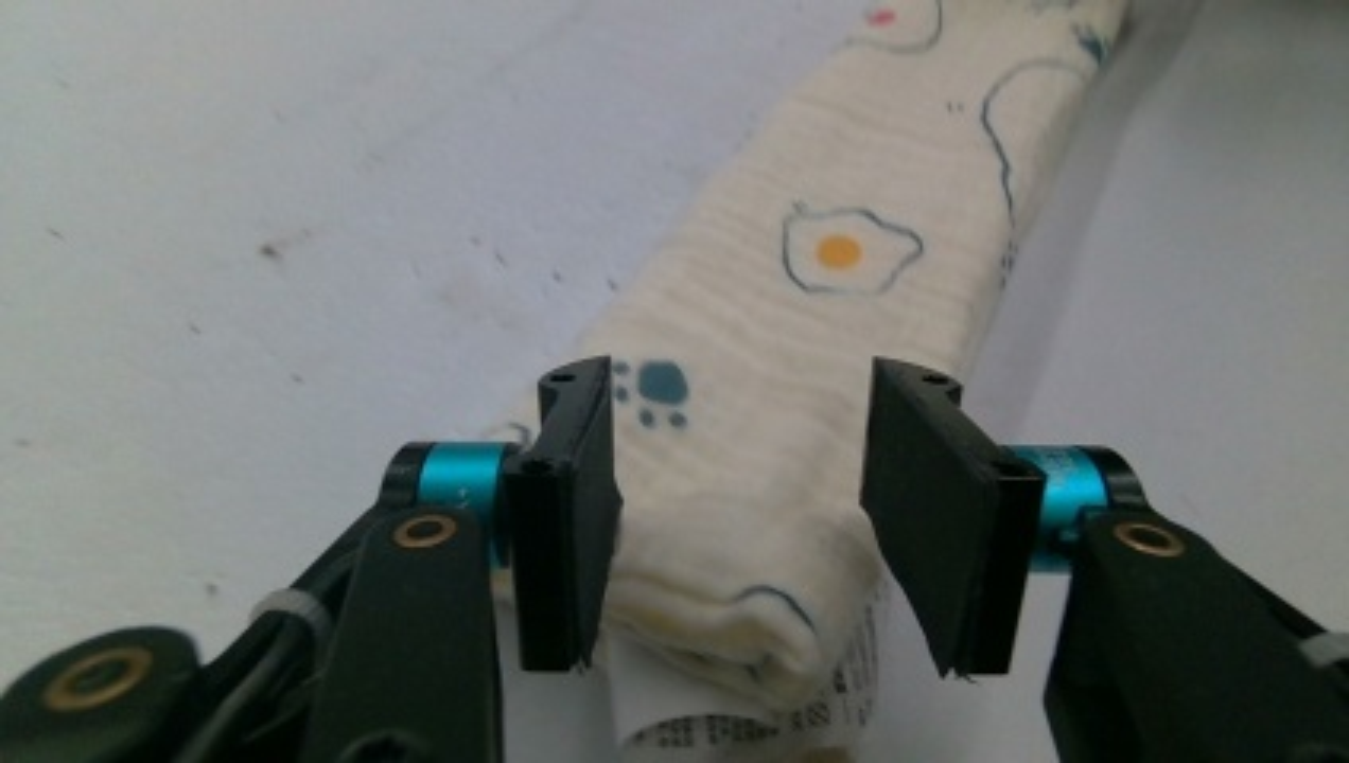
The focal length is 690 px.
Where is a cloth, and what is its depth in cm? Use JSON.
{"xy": [835, 262], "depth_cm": 15.8}
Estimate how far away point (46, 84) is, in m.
0.22
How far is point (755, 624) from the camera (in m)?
0.09
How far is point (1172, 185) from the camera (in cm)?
20.6
